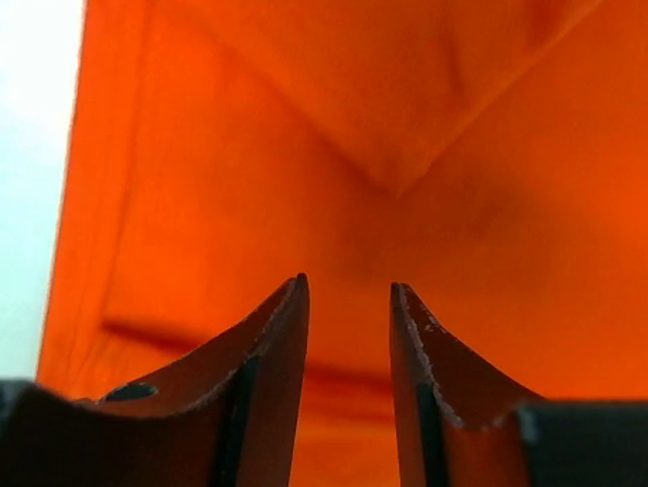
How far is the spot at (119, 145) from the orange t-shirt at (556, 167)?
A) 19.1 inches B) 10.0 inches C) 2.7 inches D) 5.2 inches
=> D) 5.2 inches
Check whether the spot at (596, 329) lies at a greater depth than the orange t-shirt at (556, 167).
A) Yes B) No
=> A) Yes
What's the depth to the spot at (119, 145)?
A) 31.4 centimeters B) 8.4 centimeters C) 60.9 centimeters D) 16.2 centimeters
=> D) 16.2 centimeters
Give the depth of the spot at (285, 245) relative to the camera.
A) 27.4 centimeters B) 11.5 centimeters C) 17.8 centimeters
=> C) 17.8 centimeters
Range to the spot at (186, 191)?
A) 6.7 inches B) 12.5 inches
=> A) 6.7 inches
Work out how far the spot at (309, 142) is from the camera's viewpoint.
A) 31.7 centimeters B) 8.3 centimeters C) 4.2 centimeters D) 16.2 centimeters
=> D) 16.2 centimeters
